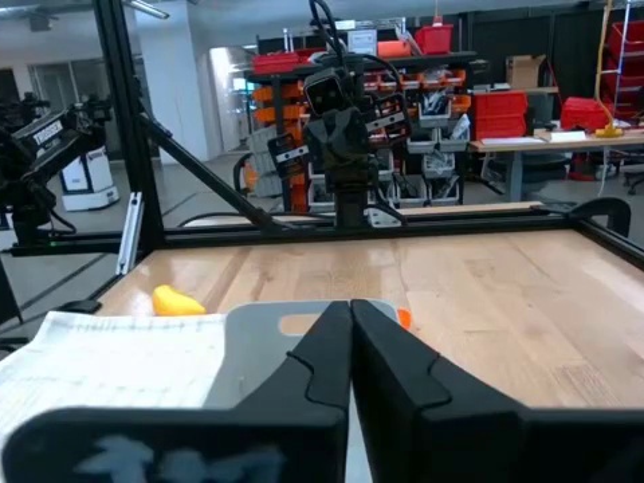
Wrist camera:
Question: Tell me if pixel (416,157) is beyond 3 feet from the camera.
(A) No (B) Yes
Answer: (B)

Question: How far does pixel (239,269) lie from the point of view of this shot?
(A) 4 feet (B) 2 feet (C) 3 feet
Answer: (B)

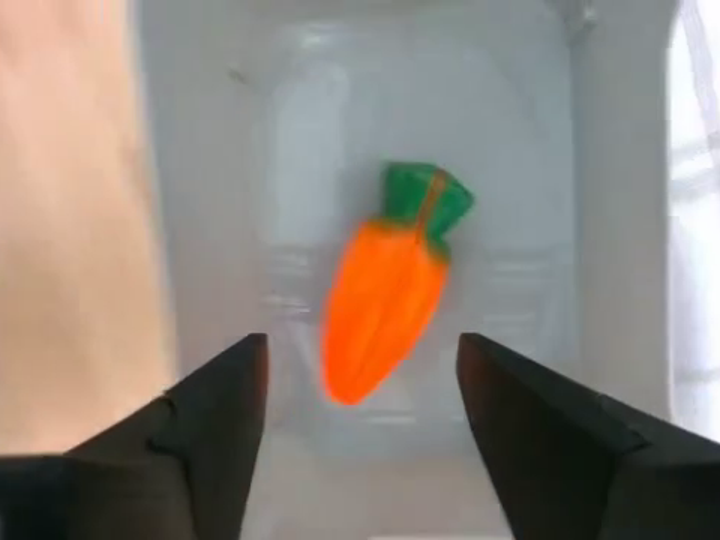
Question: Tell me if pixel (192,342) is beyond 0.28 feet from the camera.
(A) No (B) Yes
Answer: (B)

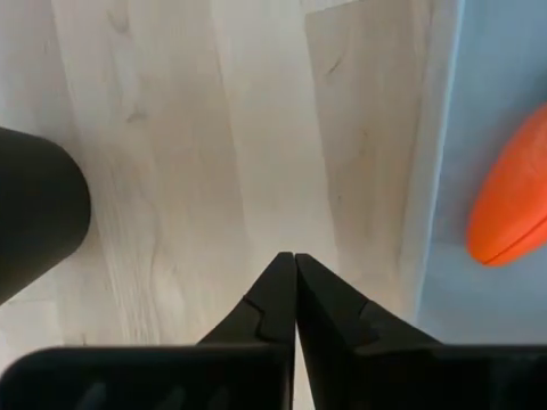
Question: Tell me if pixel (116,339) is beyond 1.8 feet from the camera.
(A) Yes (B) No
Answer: (B)

